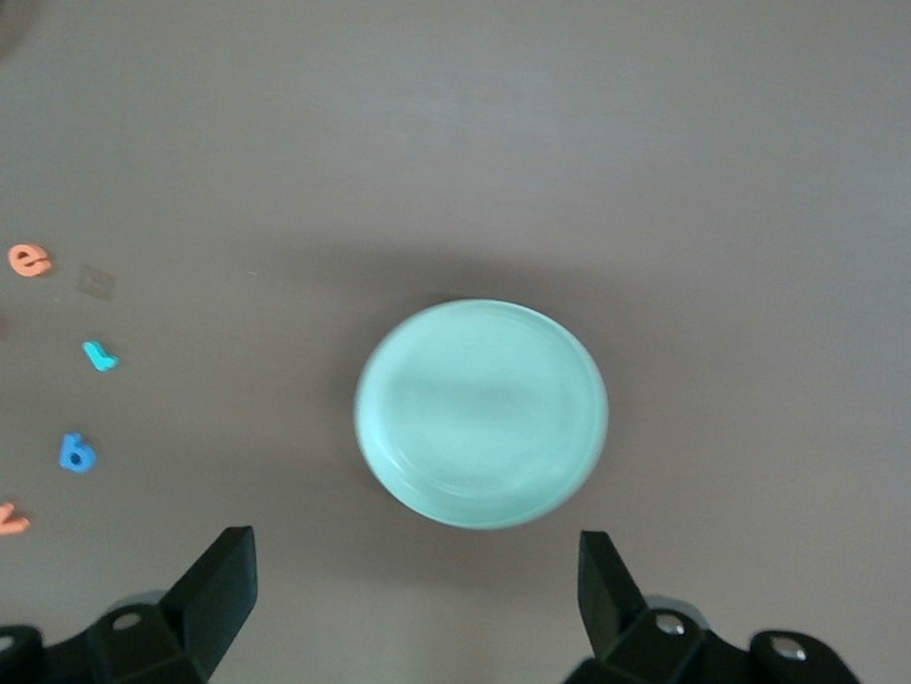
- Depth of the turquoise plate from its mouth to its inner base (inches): 0.8 inches
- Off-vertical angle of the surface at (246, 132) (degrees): 90°
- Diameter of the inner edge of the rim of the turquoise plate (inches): 7.4 inches
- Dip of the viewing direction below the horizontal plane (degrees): 74°
